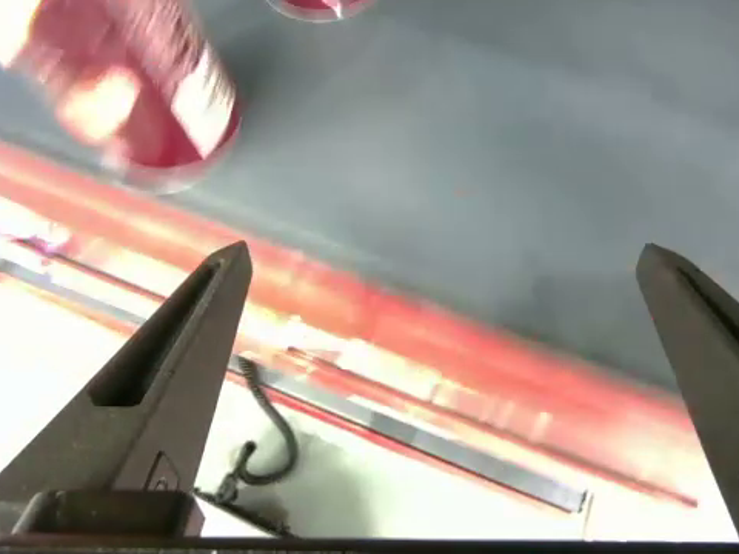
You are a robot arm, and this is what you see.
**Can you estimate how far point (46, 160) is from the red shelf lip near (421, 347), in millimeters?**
about 196 millimeters

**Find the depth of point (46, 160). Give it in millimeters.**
about 248 millimeters

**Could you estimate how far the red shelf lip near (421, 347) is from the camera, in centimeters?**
about 21.1 centimeters

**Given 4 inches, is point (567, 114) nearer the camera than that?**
nope

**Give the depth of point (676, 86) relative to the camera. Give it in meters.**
about 0.240 meters

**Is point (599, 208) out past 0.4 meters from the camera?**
nope

